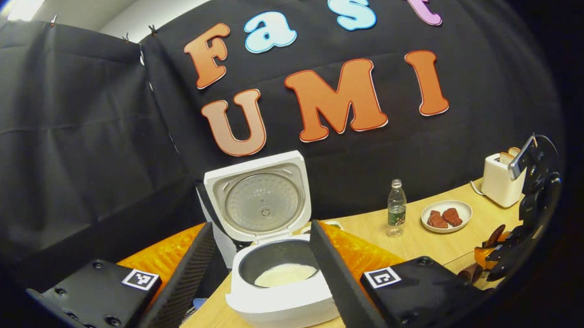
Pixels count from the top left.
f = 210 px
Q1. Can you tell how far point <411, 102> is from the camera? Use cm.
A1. 68.7 cm.

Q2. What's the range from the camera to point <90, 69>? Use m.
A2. 0.469 m.

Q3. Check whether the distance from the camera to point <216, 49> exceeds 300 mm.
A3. Yep.

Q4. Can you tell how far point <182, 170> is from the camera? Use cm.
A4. 96.3 cm.

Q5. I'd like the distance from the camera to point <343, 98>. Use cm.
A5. 73.6 cm.

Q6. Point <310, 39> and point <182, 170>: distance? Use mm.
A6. 956 mm.

